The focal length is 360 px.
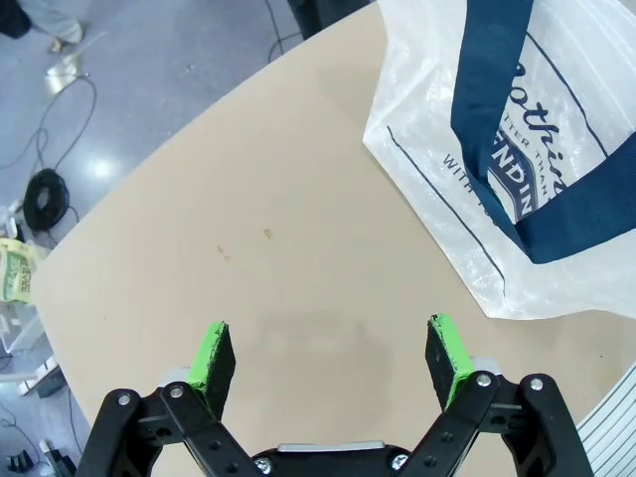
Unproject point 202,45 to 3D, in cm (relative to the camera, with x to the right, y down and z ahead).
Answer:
(-57.0, -97.5, 153.3)

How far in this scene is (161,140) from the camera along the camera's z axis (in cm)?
147.3

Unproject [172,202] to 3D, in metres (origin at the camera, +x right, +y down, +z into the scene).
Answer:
(-0.181, -0.050, 0.422)

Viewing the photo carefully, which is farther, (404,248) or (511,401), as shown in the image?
(404,248)

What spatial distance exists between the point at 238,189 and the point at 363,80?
201 millimetres

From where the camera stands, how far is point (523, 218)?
0.800ft

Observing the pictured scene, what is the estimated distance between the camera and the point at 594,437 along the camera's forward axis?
292mm

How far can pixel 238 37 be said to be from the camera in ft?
4.928

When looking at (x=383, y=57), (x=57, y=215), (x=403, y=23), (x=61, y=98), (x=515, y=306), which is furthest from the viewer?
(x=61, y=98)

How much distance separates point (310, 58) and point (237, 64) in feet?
4.091

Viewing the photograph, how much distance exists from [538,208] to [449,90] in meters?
0.125

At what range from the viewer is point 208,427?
0.082 m

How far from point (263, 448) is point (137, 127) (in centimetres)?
160.8

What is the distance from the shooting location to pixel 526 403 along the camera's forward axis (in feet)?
0.277

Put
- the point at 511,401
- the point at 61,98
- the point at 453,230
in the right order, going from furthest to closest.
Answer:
the point at 61,98 → the point at 453,230 → the point at 511,401

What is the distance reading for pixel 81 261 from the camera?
434mm

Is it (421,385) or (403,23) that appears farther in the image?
(421,385)

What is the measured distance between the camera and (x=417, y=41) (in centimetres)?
28.7

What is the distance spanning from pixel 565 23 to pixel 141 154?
1673 mm

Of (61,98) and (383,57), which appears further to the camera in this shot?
(61,98)

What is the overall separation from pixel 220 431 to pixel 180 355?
0.347 meters

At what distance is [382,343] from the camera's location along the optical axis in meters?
0.357

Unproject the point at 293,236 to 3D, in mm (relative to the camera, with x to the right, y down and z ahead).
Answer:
(-26, -7, 390)
